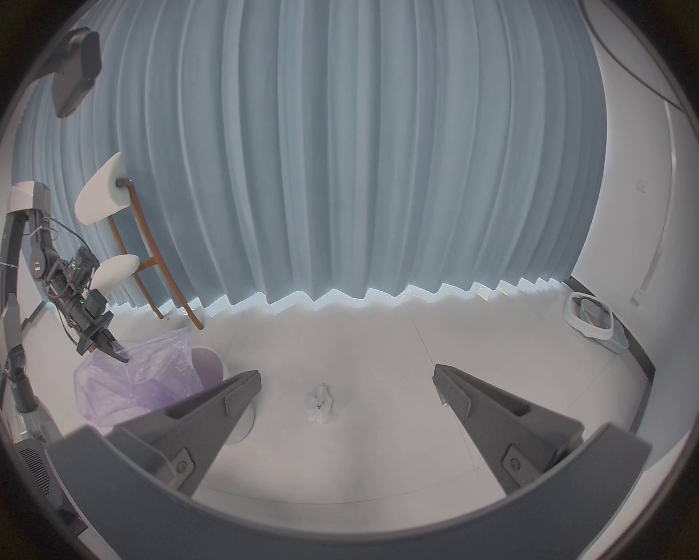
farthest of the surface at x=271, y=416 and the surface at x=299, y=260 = The surface at x=299, y=260
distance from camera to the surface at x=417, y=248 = 776 millimeters
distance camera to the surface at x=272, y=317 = 797 millimeters
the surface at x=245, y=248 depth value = 748 millimeters
